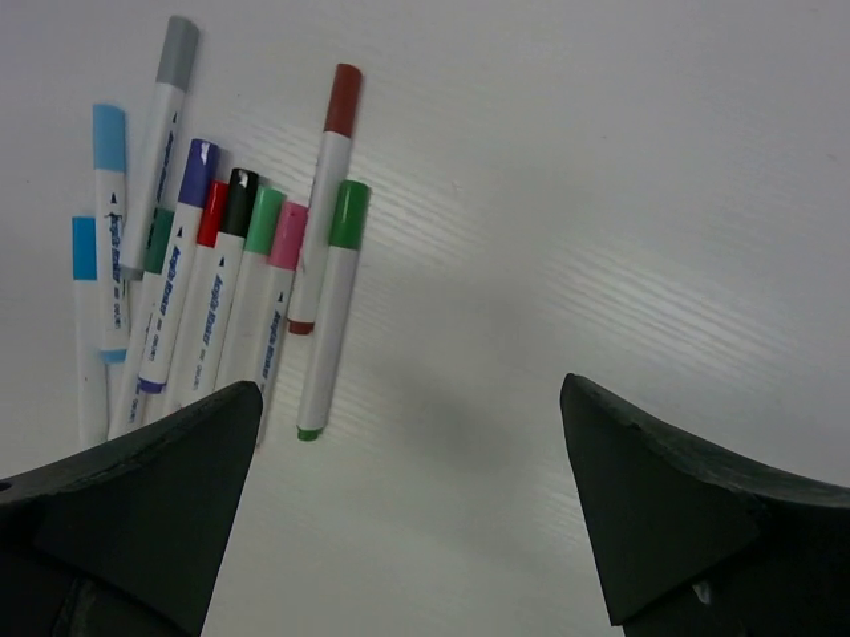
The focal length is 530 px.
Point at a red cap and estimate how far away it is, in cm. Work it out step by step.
Pixel: (214, 211)
Edge pixels: (204, 246), (220, 183)
Span in the image = √((220 - 204)² + (246 - 183)²) = 65 px
Actual span ≈ 3.0 cm
Distance = focal length × actual span / span in the image = 530 × 3.0 / 65 = 24.5 cm
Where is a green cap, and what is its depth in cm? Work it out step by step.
Pixel: (352, 199)
Edge pixels: (344, 246), (356, 183)
Span in the image = √((356 - 344)² + (246 - 183)²) = 64 px
Actual span ≈ 2.9 cm
Distance = focal length × actual span / span in the image = 530 × 2.9 / 64 = 24.0 cm
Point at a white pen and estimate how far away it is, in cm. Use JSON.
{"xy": [149, 179], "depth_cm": 24.4}
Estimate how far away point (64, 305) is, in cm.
25.8
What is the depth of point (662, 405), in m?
0.237
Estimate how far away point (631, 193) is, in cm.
23.1
